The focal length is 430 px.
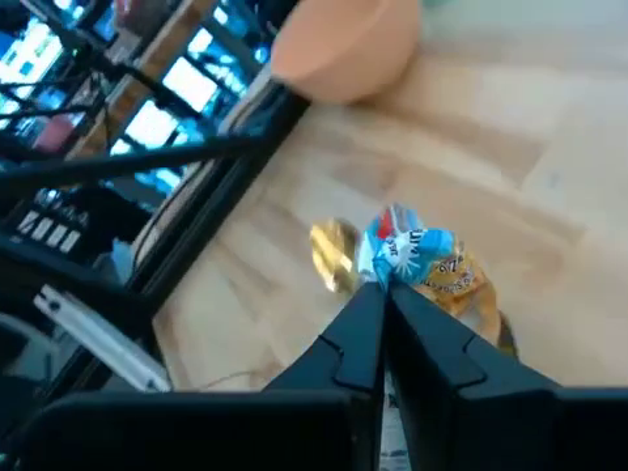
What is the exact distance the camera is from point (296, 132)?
0.466 m

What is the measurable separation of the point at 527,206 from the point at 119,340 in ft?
1.219

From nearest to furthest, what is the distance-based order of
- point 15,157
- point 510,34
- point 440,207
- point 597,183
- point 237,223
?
1. point 597,183
2. point 440,207
3. point 510,34
4. point 237,223
5. point 15,157

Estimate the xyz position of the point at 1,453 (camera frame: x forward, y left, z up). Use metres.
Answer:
(0.508, 0.346, -0.243)

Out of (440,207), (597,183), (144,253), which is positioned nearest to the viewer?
(597,183)

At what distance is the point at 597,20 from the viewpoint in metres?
0.258

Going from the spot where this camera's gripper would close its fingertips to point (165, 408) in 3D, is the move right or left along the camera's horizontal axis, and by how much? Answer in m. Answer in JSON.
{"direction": "left", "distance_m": 0.033}

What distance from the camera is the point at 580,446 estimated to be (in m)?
0.034

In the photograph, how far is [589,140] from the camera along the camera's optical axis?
0.224 meters

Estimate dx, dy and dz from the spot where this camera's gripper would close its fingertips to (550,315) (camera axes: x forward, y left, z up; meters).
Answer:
(0.090, -0.094, -0.021)

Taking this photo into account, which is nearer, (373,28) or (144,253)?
(373,28)

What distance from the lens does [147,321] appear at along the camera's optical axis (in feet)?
1.560

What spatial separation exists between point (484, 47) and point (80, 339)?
435mm

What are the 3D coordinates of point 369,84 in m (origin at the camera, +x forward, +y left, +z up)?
(0.349, -0.046, 0.125)

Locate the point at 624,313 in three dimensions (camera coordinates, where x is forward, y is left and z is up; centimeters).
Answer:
(17.6, -13.7, -3.5)

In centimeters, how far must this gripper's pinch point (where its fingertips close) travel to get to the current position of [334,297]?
19.9

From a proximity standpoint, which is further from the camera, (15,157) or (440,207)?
(15,157)

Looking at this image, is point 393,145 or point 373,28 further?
point 393,145

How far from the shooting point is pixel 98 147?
1.368 meters

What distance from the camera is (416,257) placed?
0.115 m

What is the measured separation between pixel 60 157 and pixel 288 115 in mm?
1281

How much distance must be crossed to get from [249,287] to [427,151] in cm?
19.3

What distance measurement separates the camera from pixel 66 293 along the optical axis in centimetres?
42.6

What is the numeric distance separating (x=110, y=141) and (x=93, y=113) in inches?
5.73

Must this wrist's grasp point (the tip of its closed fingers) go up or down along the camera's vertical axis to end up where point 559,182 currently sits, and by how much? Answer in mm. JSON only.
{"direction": "up", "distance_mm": 48}

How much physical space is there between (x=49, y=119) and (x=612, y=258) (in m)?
1.679

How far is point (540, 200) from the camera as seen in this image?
0.228 metres
